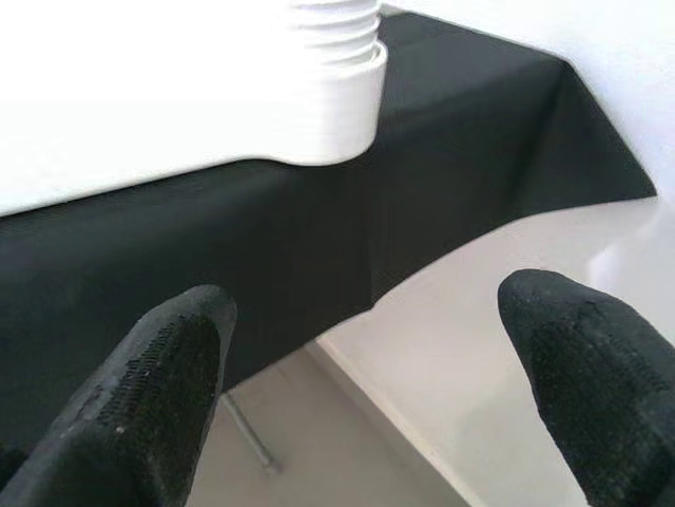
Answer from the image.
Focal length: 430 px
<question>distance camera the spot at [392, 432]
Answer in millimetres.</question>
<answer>The spot at [392, 432] sits about 841 millimetres away.</answer>
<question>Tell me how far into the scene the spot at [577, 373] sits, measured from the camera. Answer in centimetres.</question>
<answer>Somewhere near 7.2 centimetres.</answer>
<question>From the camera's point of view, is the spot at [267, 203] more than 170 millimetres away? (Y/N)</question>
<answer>Y.</answer>
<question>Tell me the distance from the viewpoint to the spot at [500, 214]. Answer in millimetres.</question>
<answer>Somewhere near 368 millimetres.</answer>
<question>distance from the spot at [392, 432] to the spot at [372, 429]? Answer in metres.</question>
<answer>0.057 metres</answer>
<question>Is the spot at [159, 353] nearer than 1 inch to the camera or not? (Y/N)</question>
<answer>N.</answer>
